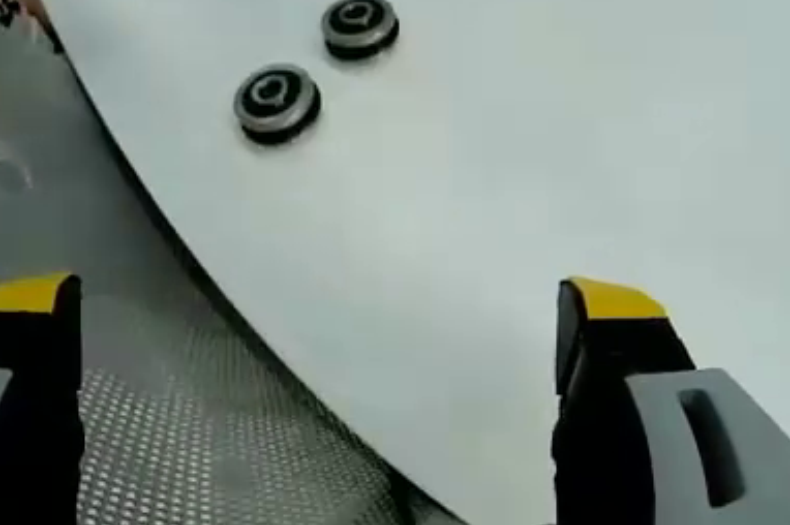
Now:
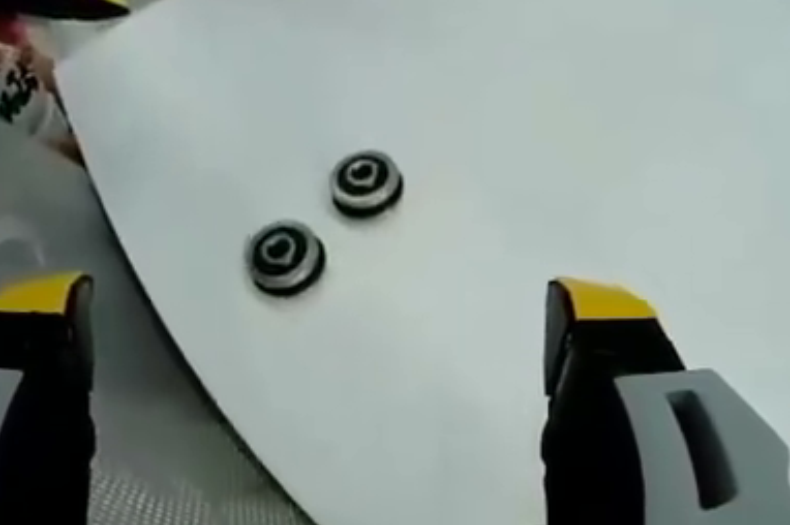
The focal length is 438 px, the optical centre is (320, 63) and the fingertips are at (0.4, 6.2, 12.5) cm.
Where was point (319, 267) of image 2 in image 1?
[314, 109]
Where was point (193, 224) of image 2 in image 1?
[178, 87]
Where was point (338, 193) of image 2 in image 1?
[331, 34]
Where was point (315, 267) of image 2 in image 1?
[309, 109]
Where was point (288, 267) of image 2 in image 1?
[280, 108]
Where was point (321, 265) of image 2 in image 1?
[316, 107]
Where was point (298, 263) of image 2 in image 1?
[291, 104]
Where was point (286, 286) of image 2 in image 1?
[277, 129]
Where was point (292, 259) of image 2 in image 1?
[284, 100]
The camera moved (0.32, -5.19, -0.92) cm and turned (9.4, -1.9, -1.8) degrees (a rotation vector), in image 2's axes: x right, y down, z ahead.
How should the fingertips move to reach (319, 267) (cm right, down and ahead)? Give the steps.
Match in image 1: (314, 109)
Lens distortion: too large to triangulate
Depth ≈ 21.5 cm
Right of the camera ≈ -0.1 cm
Down from the camera ≈ 10.8 cm
From the fingertips = (right, down, depth) - fingertips = (-0.1, 10.8, 21.5) - (0.4, 6.2, 12.5) = (-0.5, 4.6, 9.0) cm
Between the fingers? no
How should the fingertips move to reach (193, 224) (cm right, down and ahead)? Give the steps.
Match in image 1: (178, 87)
Lens distortion: too large to triangulate
Depth ≈ 27.2 cm
Right of the camera ≈ -8.6 cm
Down from the camera ≈ 10.8 cm
From the fingertips = (right, down, depth) - fingertips = (-8.6, 10.8, 27.2) - (0.4, 6.2, 12.5) = (-9.0, 4.6, 14.7) cm
Between the fingers? no
